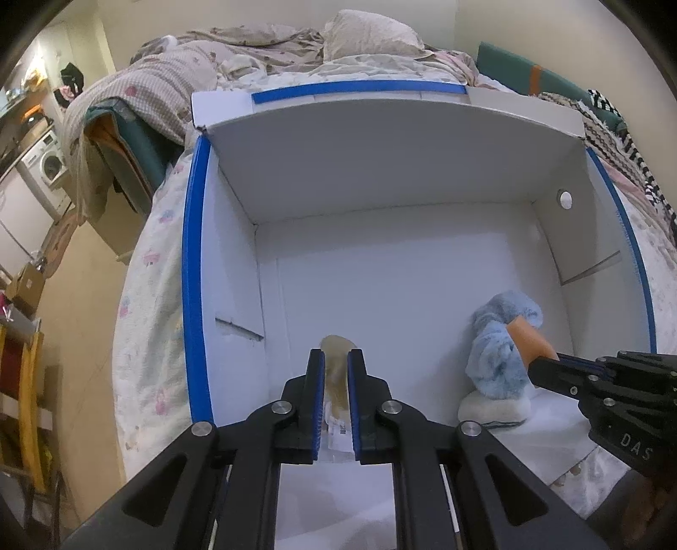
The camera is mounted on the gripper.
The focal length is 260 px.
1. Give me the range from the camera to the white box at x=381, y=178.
~7.8 in
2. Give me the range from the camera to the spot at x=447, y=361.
~7.8 in
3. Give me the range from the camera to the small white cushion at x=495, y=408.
~6.2 in
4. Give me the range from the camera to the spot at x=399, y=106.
~5.1 in
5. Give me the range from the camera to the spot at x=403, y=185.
~8.3 in
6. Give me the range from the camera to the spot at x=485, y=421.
~6.2 in
